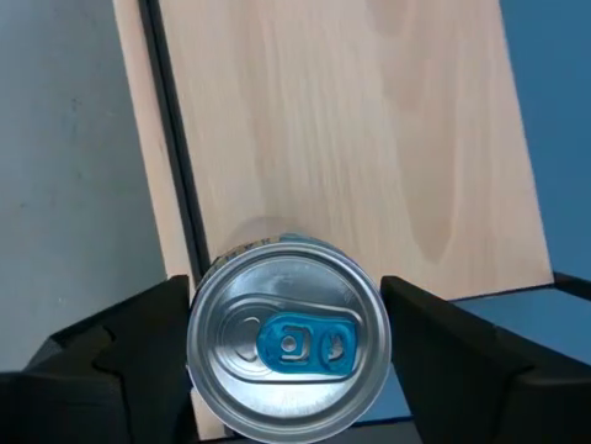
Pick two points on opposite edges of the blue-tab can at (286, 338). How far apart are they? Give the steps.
Physical span ≈ 5.0 cm
Edge pixels: (188, 338), (389, 338)
Span in pixels = 389 − 188 = 201 px
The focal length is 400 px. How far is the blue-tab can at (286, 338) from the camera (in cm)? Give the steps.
Distance = focal length × physical span / span in pixels = 400 × 5.0 / 201 = 10.0 cm
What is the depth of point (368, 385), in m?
0.100
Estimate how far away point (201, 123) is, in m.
0.260
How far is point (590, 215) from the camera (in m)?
0.257
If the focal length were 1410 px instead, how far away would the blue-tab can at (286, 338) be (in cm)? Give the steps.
Distance = focal length × physical span / span in pixels = 1410 × 5.0 / 201 = 35.1 cm
